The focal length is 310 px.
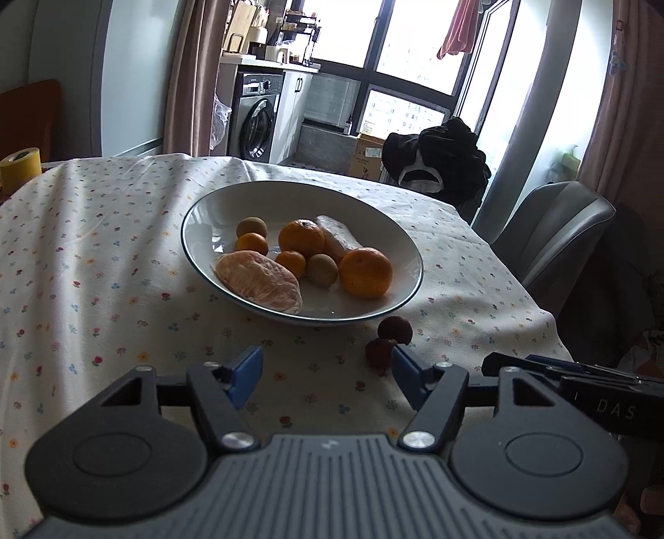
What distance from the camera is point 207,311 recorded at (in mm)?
210

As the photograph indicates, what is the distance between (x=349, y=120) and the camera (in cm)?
253.3

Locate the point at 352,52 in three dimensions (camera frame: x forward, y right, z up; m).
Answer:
(2.214, 0.223, 1.988)

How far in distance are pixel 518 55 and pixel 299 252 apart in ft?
6.094

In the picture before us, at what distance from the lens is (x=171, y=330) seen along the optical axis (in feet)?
0.617

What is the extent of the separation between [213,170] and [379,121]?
2.565 metres

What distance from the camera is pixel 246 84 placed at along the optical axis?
1365 mm

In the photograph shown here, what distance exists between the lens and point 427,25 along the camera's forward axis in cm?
186.1

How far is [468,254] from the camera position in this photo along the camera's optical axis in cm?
38.2

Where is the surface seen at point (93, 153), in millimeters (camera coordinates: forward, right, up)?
(693, -728, 382)

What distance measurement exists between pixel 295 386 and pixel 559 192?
121.0 centimetres

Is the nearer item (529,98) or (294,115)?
(529,98)

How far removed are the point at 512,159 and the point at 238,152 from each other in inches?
55.76

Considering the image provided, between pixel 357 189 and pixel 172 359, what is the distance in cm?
38.1

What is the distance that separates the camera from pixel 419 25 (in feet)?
6.167

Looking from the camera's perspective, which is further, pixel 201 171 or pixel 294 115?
pixel 294 115

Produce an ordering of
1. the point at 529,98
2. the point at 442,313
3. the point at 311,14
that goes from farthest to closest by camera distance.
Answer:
1. the point at 311,14
2. the point at 529,98
3. the point at 442,313

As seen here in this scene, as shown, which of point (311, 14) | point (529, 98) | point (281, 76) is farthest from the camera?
point (311, 14)

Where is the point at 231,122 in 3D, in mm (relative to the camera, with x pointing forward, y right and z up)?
(1447, -513, 824)

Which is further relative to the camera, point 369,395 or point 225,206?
point 225,206

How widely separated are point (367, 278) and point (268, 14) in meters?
2.927

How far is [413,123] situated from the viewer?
2487 mm

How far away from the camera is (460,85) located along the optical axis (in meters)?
2.082
